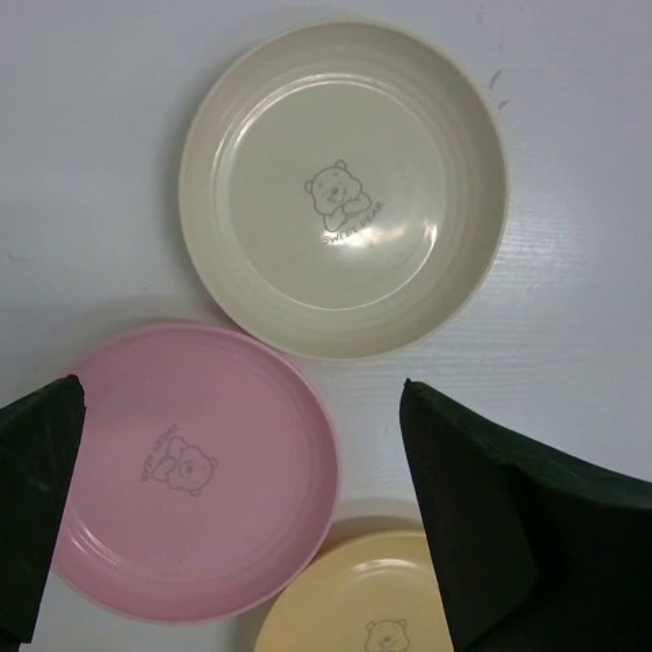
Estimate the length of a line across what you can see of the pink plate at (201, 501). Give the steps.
Physical size ≈ 19.7 cm
Edge pixels: (188, 621), (213, 327)
Size in pixels = sqrt((213 - 188)^2 + (621 - 327)^2) = 295 px
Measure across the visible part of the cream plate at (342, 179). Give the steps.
Physical size ≈ 20.6 cm
Edge pixels: (179, 190), (505, 190)
Size in pixels = 505 - 179 = 326 px
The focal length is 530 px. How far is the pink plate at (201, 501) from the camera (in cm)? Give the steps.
Depth = focal length * physical size / size in pixels = 530 * 19.7 / 295 = 35.4 cm
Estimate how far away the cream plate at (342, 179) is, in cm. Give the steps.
Depth = focal length * physical size / size in pixels = 530 * 20.6 / 326 = 33.5 cm
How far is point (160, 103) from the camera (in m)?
0.318
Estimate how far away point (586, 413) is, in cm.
37.6
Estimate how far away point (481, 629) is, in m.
0.095
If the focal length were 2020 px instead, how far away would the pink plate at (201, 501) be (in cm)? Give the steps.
Depth = focal length * physical size / size in pixels = 2020 * 19.7 / 295 = 134.9 cm
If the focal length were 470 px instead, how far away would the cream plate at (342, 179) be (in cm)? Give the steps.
Depth = focal length * physical size / size in pixels = 470 * 20.6 / 326 = 29.7 cm
